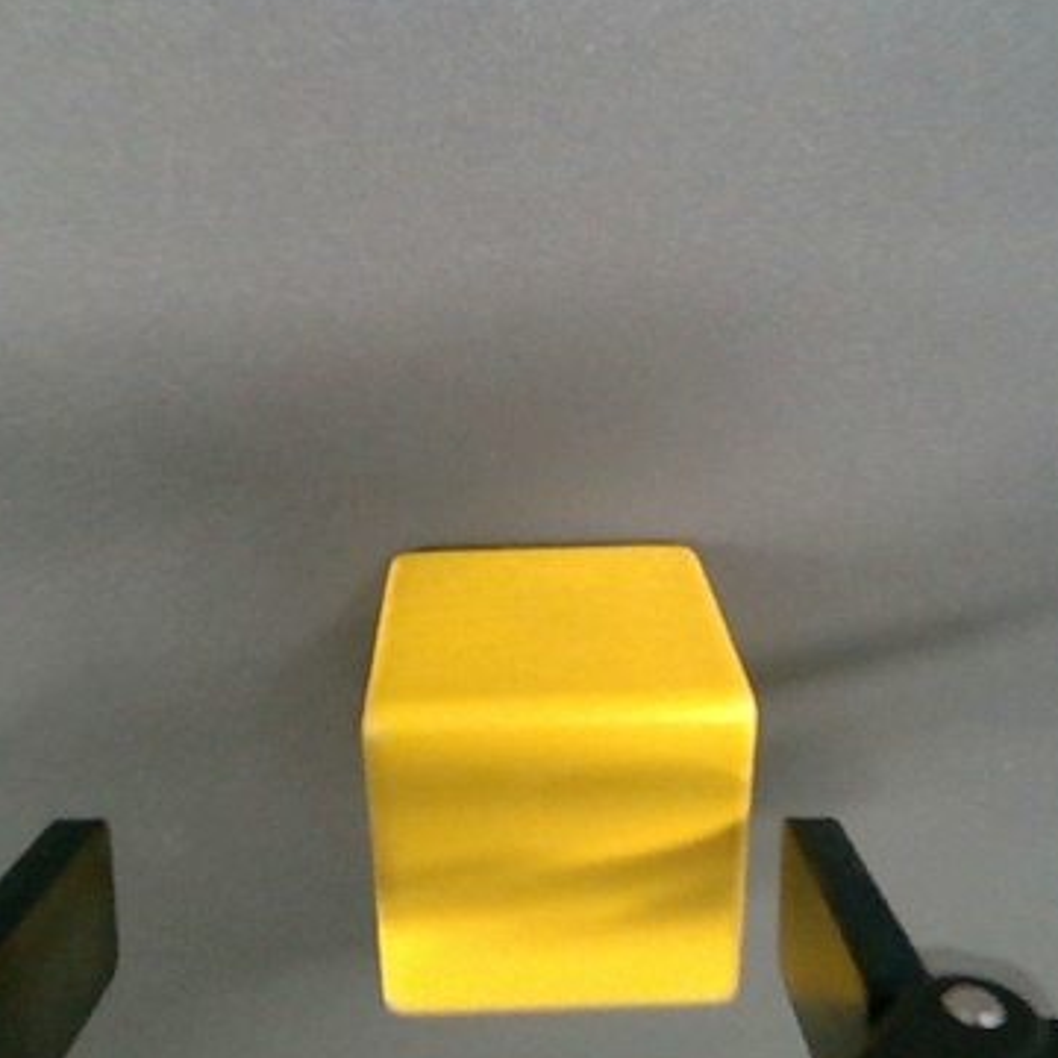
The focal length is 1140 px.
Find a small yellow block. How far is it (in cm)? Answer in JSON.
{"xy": [559, 730], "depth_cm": 13.5}
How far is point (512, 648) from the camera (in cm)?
14.9
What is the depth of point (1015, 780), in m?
0.203
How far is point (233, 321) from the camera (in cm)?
17.3
